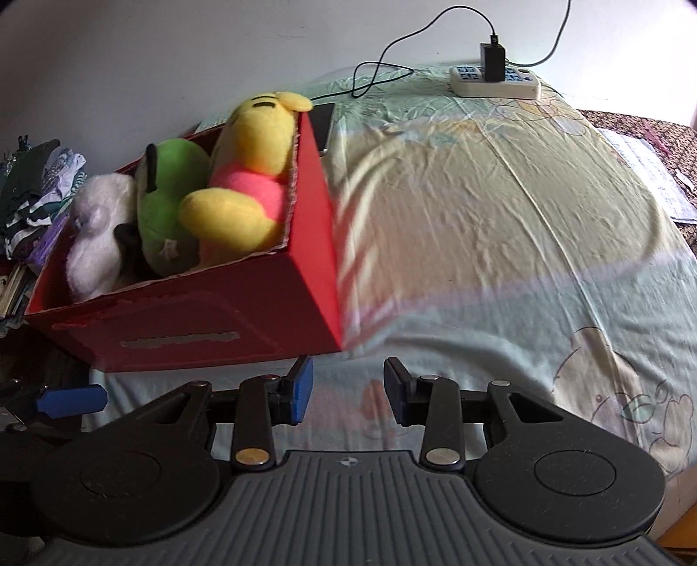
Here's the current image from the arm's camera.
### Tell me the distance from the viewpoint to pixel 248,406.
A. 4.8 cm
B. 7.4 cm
B

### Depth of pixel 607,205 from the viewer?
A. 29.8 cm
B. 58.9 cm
A

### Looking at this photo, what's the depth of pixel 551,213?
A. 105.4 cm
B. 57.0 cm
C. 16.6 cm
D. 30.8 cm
D

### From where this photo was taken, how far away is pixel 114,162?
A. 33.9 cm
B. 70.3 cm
B

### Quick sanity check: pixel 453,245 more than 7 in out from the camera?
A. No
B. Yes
B

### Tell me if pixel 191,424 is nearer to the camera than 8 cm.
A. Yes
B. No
A

